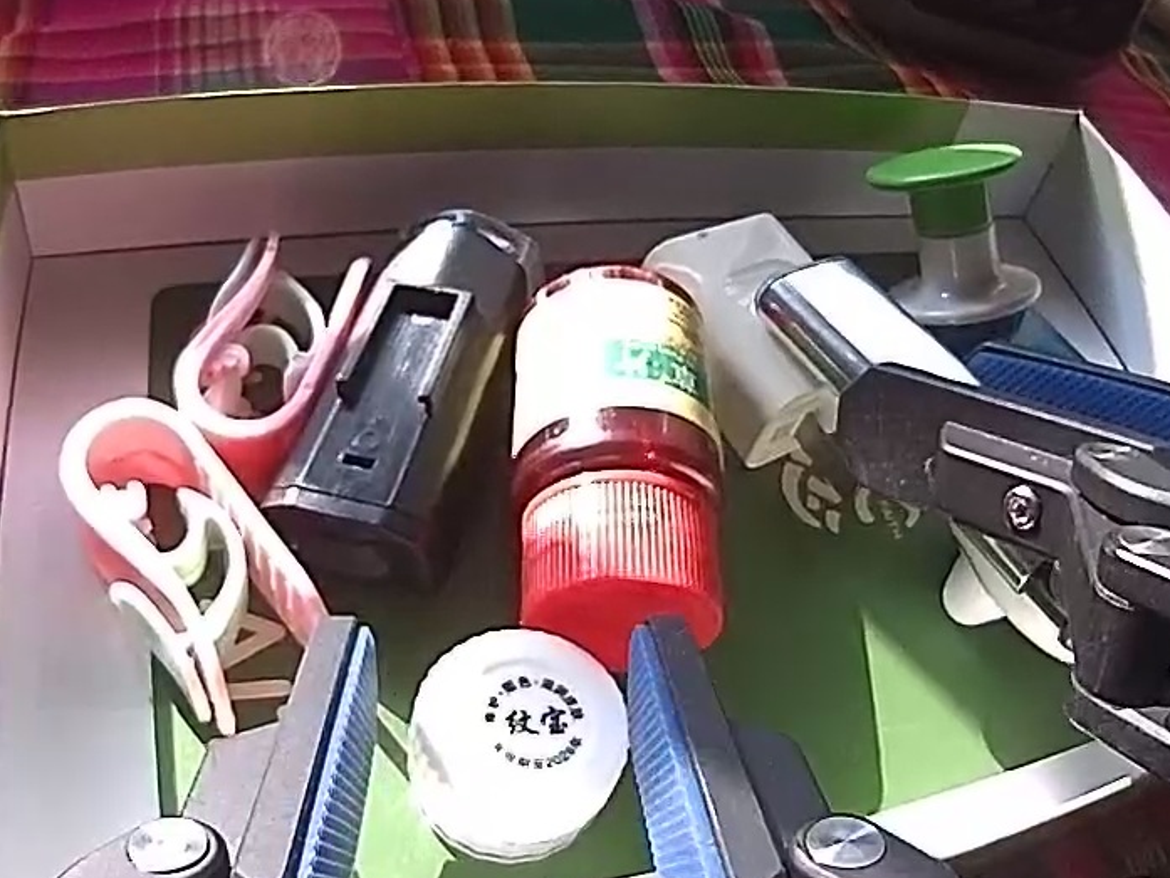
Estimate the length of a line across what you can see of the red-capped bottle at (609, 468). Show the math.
Real size ≈ 2.9 cm
Opposite edges: (512, 468), (720, 468)
Size in the image = 720 − 512 = 208 px
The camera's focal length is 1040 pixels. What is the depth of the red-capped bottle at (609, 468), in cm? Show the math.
Depth = focal length × real size ÷ size in the image = 1040 × 2.9 ÷ 208 = 14.5 cm
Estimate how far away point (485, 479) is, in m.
0.16
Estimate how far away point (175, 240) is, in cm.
19.2
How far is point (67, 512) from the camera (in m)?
0.15
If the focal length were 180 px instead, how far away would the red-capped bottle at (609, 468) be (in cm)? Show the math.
Depth = focal length × real size ÷ size in the image = 180 × 2.9 ÷ 208 = 2.5 cm
